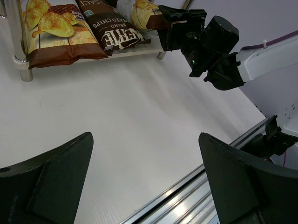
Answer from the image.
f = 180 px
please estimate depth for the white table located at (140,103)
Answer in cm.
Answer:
About 54.3 cm.
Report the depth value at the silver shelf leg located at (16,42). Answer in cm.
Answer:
About 36.2 cm.
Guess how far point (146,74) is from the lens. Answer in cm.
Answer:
About 62.5 cm.
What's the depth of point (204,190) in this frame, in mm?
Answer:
About 458 mm.
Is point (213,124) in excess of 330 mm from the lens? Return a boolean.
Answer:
True
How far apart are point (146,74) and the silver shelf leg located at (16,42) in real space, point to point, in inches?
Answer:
About 14.5 in.
